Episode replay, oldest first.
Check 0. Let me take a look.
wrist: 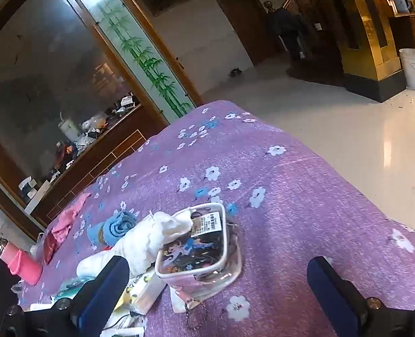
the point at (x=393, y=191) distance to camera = 762 mm.
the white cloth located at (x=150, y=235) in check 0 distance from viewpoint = 175 mm.
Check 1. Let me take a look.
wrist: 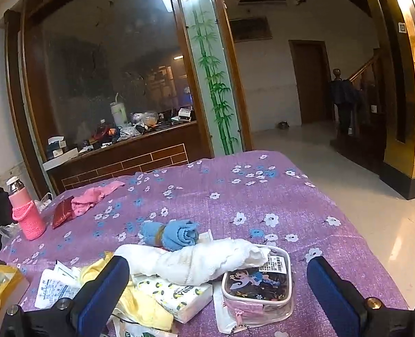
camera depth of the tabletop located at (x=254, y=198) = 390 mm.
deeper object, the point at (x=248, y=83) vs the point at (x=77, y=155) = The point at (x=248, y=83).
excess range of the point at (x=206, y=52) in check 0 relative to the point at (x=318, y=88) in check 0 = 1855 mm.
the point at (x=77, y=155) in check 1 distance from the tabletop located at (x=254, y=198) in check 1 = 1321 mm.
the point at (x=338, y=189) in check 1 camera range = 1669 mm.
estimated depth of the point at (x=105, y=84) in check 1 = 1252 mm.
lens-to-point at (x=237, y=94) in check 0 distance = 3148 mm.
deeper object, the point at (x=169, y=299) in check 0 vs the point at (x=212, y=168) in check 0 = The point at (x=212, y=168) in check 0.
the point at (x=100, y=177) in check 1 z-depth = 1256 mm.
